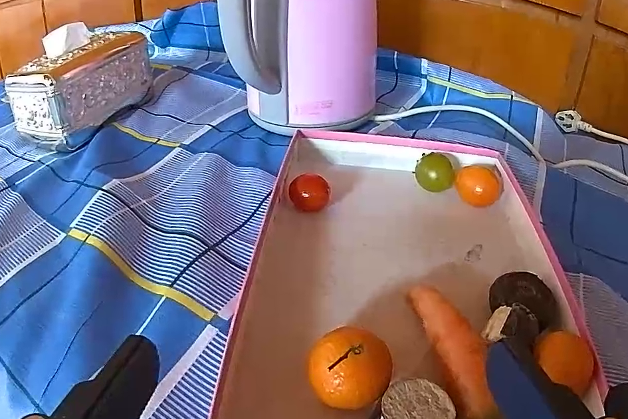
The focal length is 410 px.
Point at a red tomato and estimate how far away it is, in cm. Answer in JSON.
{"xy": [308, 193], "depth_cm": 29.8}
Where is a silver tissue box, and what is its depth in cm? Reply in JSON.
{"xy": [79, 86], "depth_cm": 38.1}
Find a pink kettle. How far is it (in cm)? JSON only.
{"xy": [302, 13], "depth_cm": 33.6}
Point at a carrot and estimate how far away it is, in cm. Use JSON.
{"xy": [451, 350], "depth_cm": 18.8}
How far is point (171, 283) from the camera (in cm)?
24.0
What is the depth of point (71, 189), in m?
0.332
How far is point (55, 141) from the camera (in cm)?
39.6
